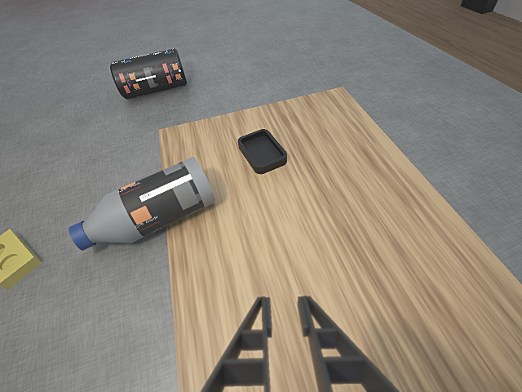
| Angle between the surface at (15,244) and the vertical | 89° |
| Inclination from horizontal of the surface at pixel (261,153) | 0° |
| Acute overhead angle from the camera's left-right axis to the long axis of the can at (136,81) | 18° |
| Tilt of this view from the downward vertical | 39° |
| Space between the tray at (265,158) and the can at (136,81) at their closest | 20.0 centimetres |
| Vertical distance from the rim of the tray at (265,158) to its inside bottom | 0.9 centimetres |
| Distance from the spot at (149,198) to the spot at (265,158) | 17.2 centimetres |
